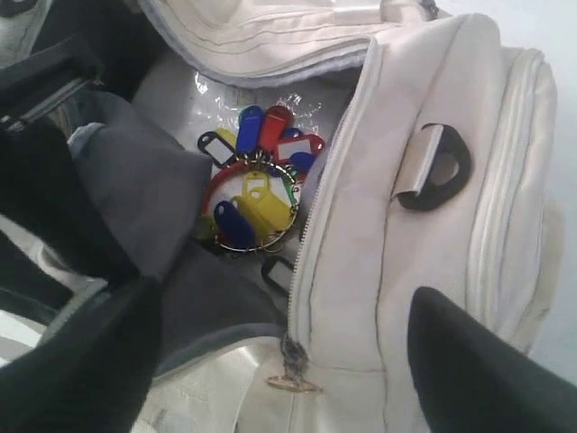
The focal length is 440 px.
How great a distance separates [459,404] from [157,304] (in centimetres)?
7.3

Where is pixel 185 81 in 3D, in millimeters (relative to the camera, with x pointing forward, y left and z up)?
(431, 98, 113)

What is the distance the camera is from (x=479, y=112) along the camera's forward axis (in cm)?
22.2

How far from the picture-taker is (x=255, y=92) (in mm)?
402

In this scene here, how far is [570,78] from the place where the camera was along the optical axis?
45.3 centimetres

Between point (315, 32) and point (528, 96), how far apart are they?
0.172m

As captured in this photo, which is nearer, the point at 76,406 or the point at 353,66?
the point at 76,406

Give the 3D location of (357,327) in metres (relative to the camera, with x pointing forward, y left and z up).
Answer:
(0.189, -0.030, -0.055)

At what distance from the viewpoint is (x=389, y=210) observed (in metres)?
0.215

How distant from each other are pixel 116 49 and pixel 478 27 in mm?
318

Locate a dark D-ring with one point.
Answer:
(436, 168)

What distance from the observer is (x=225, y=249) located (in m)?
0.357

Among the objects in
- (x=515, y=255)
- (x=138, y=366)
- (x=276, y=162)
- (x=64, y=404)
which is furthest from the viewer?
(x=276, y=162)

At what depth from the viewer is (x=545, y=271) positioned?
1.136 ft

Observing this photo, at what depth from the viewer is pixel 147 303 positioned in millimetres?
106

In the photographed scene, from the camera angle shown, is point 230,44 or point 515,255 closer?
point 515,255

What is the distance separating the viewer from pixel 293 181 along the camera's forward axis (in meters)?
0.366

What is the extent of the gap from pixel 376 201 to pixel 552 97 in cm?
10.0

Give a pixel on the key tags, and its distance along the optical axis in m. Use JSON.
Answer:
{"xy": [257, 180], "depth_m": 0.379}
